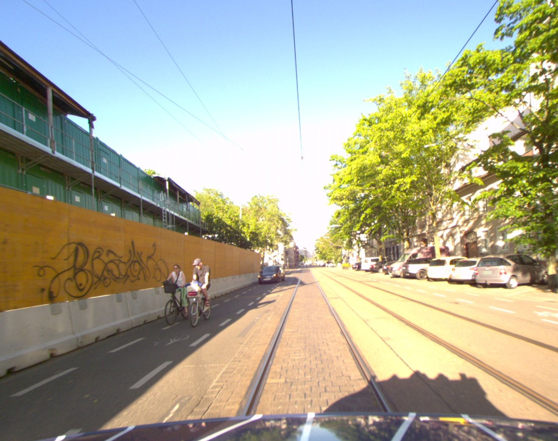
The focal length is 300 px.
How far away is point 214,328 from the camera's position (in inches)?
327

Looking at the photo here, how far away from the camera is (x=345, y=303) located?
1144cm

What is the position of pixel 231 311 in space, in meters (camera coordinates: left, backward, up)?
(1.70, -11.23, -3.47)

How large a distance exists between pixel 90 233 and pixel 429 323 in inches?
329

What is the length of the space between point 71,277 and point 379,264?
34.4 m

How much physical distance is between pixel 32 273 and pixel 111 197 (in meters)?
14.2

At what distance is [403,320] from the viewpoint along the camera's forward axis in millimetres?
7458

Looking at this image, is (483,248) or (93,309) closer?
(93,309)

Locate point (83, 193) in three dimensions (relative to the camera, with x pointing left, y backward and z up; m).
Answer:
(9.47, -16.40, 1.16)

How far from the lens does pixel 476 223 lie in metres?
23.5

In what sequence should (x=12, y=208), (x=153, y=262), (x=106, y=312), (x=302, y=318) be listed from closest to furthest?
(x=12, y=208)
(x=106, y=312)
(x=302, y=318)
(x=153, y=262)

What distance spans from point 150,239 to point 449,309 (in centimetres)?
982

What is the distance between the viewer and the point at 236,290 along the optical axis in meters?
19.8

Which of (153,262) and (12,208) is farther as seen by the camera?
(153,262)

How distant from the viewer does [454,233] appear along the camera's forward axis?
1068 inches

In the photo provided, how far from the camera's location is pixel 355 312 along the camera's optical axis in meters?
9.28

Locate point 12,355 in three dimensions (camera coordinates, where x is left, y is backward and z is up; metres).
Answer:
(4.30, -5.16, -2.24)

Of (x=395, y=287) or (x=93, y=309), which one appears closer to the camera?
(x=93, y=309)

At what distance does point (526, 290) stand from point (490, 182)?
1226 centimetres

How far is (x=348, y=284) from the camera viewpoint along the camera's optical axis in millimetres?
20706

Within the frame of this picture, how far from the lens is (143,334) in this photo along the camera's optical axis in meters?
8.25

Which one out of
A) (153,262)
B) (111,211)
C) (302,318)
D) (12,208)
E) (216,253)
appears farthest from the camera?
(111,211)

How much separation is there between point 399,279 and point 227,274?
588 inches
